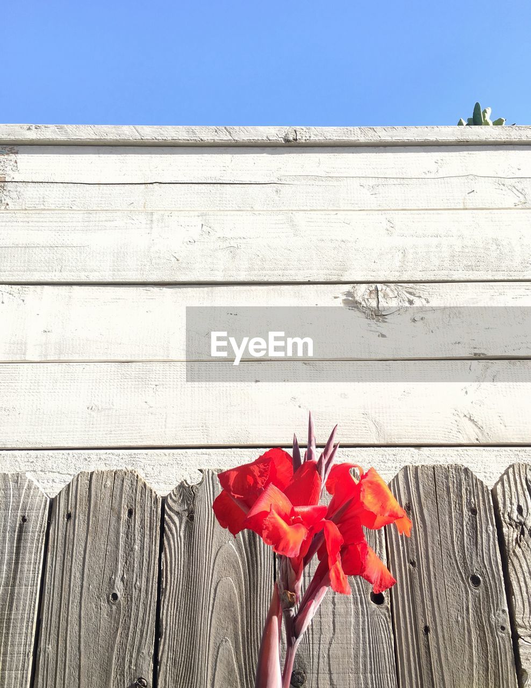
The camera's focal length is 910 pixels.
Which has the larger depth value, the green plant above fence @ (481, 118) or the vertical fence plank @ (349, 638)?
Answer: the green plant above fence
is the camera less than 60 centimetres away from the red petal @ (258, 475)
Yes or no?
Answer: no
How much distance separates the camera from the red flower @ (351, 525)? Write numbers in words.
Answer: ninety-eight centimetres
